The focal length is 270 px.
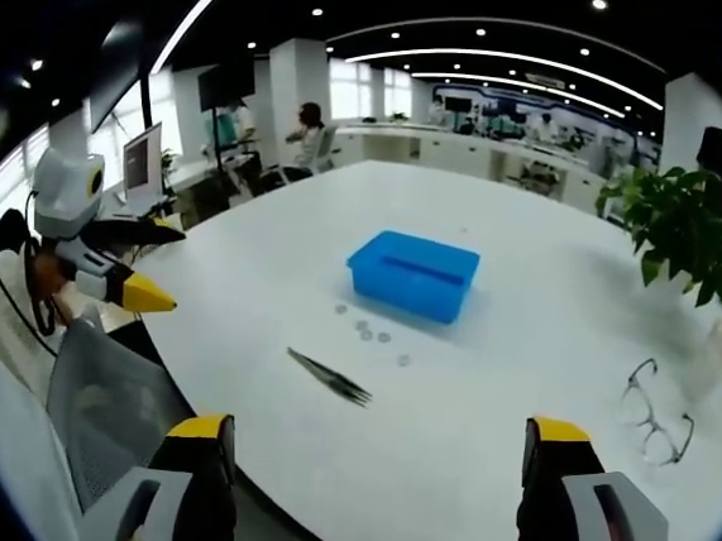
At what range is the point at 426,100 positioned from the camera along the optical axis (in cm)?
520.1

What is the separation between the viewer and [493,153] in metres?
2.367

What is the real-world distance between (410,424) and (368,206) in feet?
1.884

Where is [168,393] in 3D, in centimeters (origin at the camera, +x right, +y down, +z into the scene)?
(-25.4, 15.2, 25.5)

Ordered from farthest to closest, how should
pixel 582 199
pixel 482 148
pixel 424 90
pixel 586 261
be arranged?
1. pixel 424 90
2. pixel 482 148
3. pixel 582 199
4. pixel 586 261

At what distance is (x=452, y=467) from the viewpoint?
18.3cm

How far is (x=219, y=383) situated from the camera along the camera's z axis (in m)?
0.270

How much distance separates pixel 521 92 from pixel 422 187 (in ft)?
17.746

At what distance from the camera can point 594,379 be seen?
22.4cm

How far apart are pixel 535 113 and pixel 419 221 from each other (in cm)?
542.9

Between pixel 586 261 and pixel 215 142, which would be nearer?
pixel 586 261

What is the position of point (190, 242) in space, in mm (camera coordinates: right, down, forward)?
(-461, -85, 616)

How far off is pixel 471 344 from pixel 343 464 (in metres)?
0.206

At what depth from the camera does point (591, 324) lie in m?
0.304

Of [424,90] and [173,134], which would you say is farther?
[424,90]

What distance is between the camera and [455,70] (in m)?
4.436

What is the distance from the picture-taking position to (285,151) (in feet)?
13.862

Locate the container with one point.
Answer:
(416, 273)
